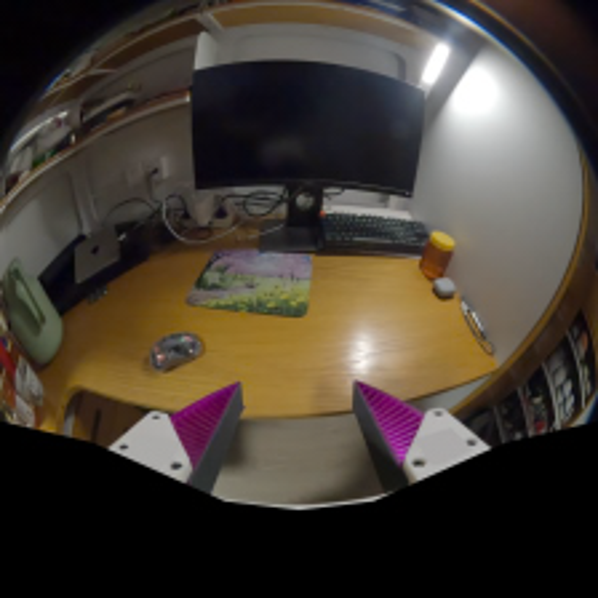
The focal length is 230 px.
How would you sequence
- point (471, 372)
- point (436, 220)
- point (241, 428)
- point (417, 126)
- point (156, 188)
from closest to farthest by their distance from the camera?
point (471, 372)
point (417, 126)
point (436, 220)
point (156, 188)
point (241, 428)

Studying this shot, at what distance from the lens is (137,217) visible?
73.9cm

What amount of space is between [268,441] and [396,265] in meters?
0.944

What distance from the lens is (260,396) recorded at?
0.338 meters

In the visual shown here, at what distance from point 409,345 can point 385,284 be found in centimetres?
18.1

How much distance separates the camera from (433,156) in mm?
529

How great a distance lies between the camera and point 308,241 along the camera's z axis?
640 mm

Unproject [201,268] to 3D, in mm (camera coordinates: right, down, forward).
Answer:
(-249, -76, 555)

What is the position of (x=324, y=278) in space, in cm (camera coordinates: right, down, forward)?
(5.9, -4.5, 54.8)

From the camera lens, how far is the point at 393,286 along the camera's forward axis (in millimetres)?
543

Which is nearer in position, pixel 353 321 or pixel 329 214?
pixel 353 321

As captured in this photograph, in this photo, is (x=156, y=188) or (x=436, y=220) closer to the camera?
(x=436, y=220)

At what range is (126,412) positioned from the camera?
64.2 cm

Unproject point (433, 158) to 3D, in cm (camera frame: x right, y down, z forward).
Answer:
(41.5, -43.1, 53.3)

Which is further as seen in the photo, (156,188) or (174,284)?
(156,188)

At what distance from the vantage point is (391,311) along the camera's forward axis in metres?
0.486

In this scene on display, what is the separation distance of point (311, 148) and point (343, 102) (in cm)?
14.1

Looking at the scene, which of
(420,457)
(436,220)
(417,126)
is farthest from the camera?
(436,220)

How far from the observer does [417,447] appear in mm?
72

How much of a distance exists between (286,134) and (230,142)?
12.6 centimetres

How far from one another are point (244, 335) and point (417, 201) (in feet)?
2.302

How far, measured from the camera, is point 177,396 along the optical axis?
31.9 cm

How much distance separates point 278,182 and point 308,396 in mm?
454
